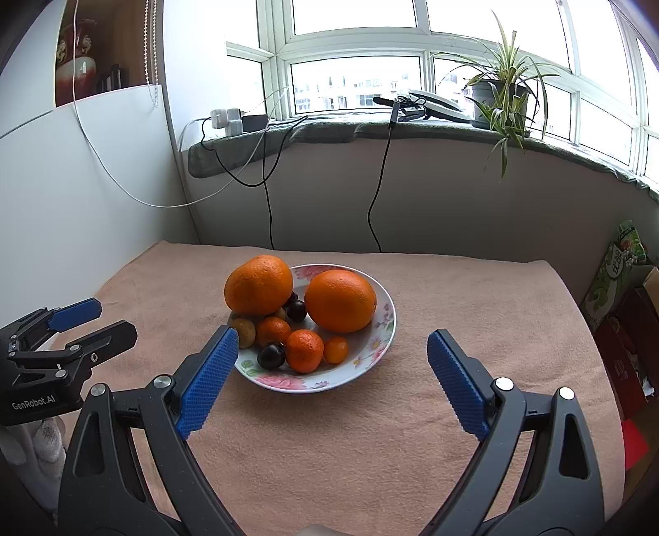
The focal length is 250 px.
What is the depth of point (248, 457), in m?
0.154
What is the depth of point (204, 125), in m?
0.566
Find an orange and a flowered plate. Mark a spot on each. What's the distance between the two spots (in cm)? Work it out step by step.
Orange: at (340, 300), depth: about 23.3 cm
Flowered plate: at (369, 343), depth: about 23.2 cm
Difference across the image: about 5.1 cm
Depth difference = 23.3 - 23.2 = 0.1 cm
Straight-line distance = sqrt(difference across the image^2 + depth difference^2) = sqrt(5.1^2 + 0.1^2) = 5.1 cm
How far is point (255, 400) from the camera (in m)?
0.204
